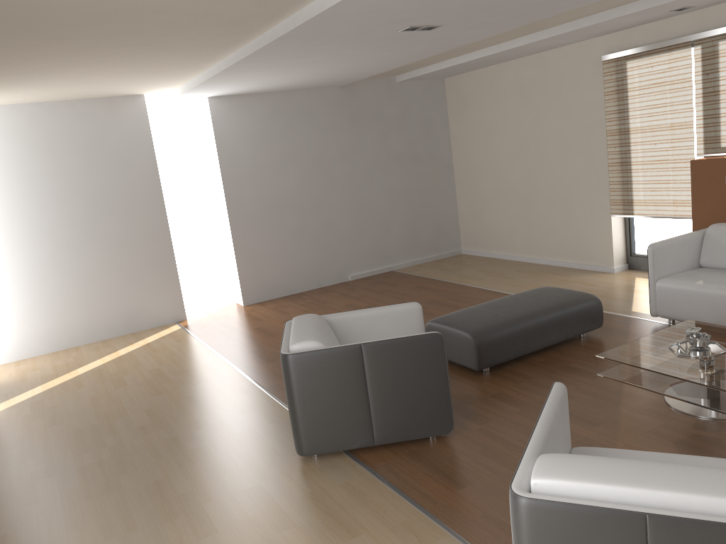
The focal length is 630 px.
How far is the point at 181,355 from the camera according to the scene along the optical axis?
601cm

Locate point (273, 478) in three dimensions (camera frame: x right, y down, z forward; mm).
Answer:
(-491, 1133, 3445)

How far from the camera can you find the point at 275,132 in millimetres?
7700

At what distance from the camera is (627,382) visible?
11.9 feet

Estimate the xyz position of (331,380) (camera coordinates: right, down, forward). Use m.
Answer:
(-0.17, 0.59, 3.46)

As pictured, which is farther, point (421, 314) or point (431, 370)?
point (421, 314)

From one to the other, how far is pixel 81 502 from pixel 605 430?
292 cm

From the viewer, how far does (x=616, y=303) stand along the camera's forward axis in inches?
229

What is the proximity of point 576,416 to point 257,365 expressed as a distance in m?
2.76

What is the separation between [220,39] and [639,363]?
11.5 feet

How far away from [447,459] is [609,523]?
1.74 meters

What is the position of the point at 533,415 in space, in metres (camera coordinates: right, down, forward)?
(1.03, 0.86, 3.79)

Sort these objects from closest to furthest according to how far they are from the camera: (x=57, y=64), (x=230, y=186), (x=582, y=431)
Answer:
(x=582, y=431) → (x=57, y=64) → (x=230, y=186)

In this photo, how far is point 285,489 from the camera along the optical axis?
3.32 meters

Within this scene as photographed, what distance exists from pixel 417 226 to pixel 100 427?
5397 millimetres

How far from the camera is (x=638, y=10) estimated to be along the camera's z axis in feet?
17.1

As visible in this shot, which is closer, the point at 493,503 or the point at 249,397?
the point at 493,503

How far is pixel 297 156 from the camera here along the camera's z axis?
7.87 meters

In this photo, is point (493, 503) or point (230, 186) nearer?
point (493, 503)

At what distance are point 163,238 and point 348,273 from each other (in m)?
2.45

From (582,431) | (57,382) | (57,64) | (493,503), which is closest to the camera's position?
(493,503)

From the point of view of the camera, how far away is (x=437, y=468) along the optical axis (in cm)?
332

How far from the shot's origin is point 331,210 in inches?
322
